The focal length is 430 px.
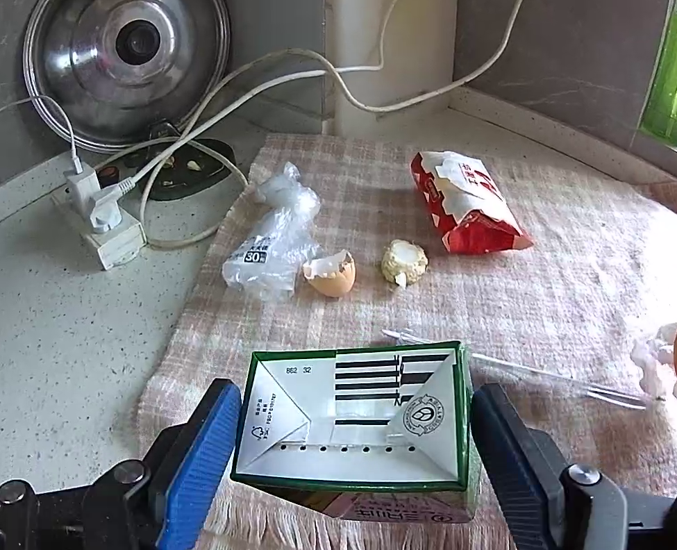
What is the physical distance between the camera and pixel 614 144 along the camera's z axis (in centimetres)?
54.2

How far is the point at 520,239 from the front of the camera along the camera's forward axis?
380mm

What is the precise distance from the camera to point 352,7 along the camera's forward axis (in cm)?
44.5

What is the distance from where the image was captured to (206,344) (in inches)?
12.40

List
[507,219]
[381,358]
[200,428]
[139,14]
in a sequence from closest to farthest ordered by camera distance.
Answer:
[200,428], [381,358], [507,219], [139,14]

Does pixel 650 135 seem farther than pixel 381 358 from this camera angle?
Yes

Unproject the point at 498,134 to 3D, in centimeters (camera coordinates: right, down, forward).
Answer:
(25.7, -22.9, 63.6)

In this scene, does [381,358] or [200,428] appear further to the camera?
[381,358]

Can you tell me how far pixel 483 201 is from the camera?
0.37 metres

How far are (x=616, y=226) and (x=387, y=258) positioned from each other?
31.3 centimetres

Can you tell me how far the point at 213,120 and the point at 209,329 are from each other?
22.7 cm

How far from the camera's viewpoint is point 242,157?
1.815 ft

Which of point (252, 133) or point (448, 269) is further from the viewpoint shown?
point (252, 133)

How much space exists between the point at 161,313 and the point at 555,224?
418mm

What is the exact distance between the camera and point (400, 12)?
502 mm

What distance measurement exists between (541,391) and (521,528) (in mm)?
243

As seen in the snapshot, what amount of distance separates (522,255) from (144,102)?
1.674 ft

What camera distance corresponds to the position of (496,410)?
0.316 feet

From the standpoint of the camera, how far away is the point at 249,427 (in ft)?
0.37

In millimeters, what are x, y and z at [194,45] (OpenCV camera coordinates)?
(-207, -325, 522)

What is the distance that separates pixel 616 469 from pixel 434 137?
0.52 metres

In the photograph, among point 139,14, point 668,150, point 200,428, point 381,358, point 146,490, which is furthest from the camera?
point 668,150

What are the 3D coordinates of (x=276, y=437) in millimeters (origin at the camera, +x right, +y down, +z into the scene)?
(-17, 44, 109)
